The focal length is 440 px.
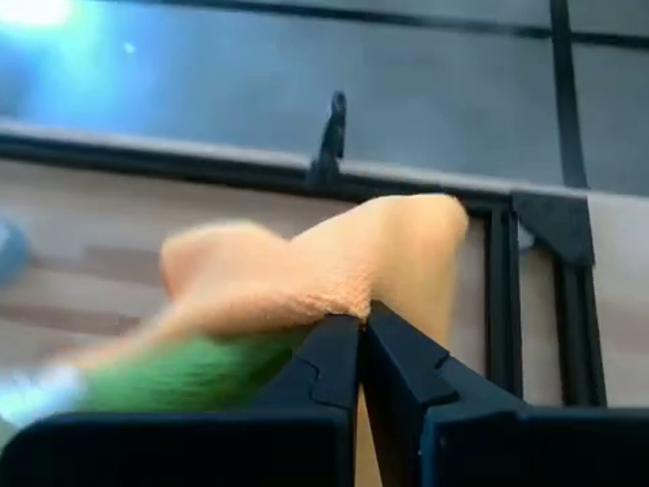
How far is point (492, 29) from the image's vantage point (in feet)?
5.559

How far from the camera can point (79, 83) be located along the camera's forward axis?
1606 millimetres

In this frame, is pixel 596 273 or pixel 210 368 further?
pixel 596 273

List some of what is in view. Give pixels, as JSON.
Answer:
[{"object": "orange towel", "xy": [357, 276]}, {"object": "green cloth", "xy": [153, 379]}]

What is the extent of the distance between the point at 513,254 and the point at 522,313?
44 millimetres

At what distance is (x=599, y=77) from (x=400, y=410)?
1.918 meters

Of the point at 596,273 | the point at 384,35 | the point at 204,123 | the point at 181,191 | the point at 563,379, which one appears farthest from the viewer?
the point at 384,35

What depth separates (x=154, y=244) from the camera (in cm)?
36.3

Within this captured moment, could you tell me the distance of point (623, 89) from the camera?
1567 mm

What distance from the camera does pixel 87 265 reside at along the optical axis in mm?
355

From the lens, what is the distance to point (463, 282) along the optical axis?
0.348 meters

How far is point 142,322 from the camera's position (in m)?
0.335

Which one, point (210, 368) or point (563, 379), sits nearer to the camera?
point (210, 368)

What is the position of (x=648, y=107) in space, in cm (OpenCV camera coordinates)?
(113.2, -47.5, 153.2)

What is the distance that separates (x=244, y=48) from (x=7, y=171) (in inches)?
56.54

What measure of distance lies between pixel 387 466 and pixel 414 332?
2.5 centimetres

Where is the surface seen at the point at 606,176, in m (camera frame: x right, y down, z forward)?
(0.901, -0.214, 1.402)

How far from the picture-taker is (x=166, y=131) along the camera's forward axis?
1488mm
